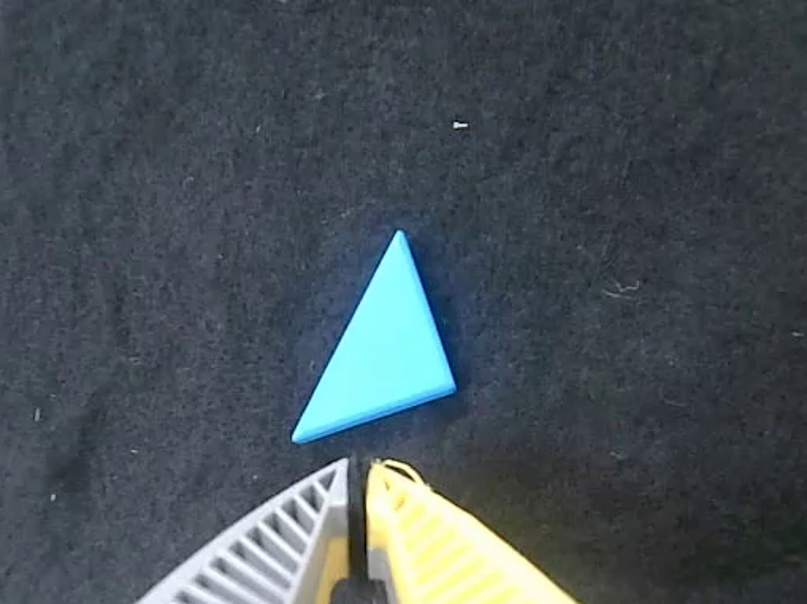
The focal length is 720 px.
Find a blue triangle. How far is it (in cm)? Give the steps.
Location: (381, 349)
Edge pixels: (341, 333), (454, 390)
Size in pixels = √((454 − 341)² + (390 − 333)²) = 127 px
Real size ≈ 2.5 cm
Distance = focal length × real size ÷ size in pixels = 720 × 2.5 ÷ 127 = 14.2 cm
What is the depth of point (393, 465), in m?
0.143
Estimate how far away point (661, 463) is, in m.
0.135
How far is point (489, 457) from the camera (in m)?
0.140
